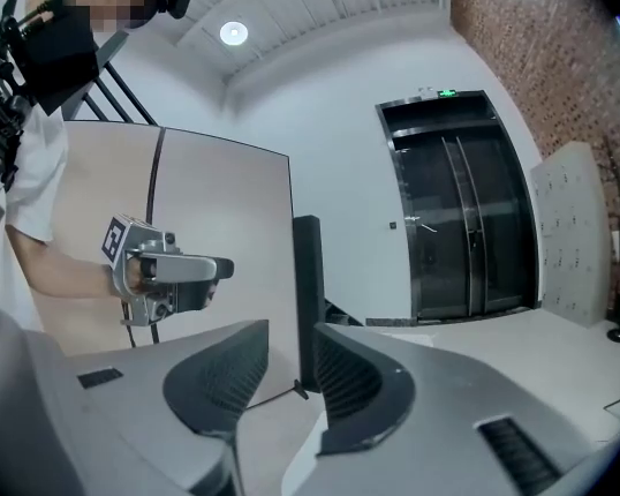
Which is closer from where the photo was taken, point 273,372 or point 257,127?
point 273,372

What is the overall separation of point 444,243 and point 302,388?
2.349 meters

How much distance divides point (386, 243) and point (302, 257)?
152.5 cm

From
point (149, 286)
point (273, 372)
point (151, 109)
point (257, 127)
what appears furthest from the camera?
point (257, 127)

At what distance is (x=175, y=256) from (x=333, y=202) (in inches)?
99.11

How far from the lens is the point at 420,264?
2.200 m

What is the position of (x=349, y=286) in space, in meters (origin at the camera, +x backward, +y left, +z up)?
(-2.437, -0.565, -0.546)

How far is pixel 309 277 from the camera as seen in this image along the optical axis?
1.162 m

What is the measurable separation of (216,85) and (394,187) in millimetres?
4672

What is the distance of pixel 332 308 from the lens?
8.084ft

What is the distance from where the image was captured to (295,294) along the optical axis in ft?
3.916

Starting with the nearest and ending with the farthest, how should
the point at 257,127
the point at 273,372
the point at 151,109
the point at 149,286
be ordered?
the point at 149,286
the point at 273,372
the point at 151,109
the point at 257,127

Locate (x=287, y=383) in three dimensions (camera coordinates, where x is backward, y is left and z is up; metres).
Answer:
(-1.094, 0.139, -0.994)

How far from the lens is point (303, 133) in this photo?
2690 millimetres

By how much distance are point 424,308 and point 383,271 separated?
81.3cm

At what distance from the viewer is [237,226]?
0.957 m

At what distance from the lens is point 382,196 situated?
7.427 ft

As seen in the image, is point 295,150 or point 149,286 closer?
point 149,286

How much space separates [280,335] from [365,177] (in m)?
2.252

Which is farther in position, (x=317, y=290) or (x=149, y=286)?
(x=317, y=290)

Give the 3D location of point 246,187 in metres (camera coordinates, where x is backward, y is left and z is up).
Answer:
(-1.002, 0.397, 0.380)

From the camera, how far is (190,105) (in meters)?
2.396

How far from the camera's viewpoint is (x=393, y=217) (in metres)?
2.215
